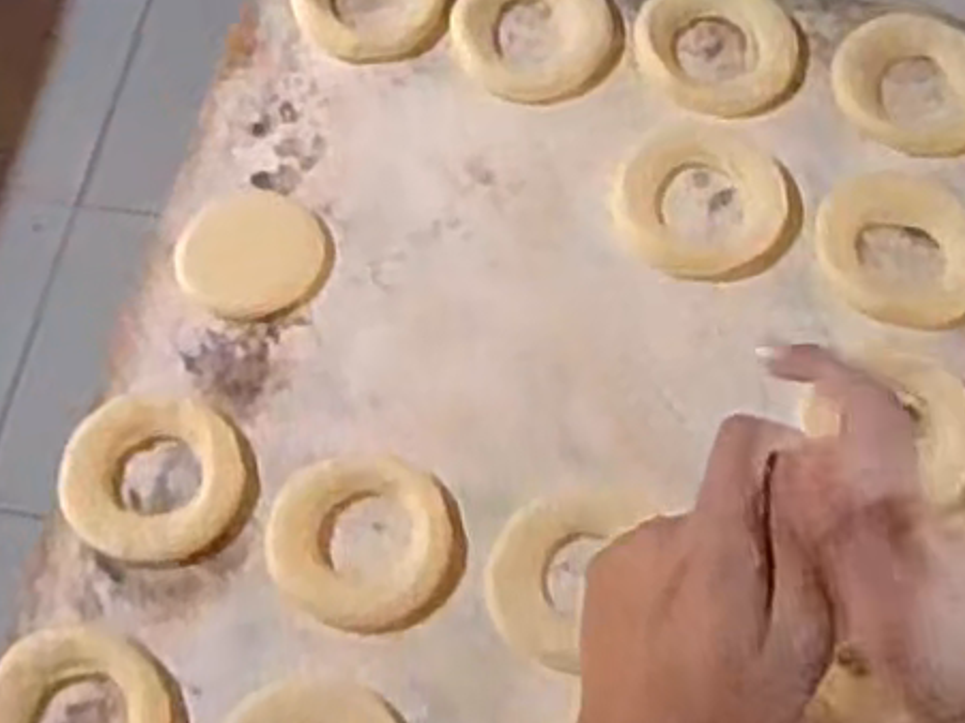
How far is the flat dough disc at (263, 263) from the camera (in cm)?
67.0
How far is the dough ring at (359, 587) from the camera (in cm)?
61.3
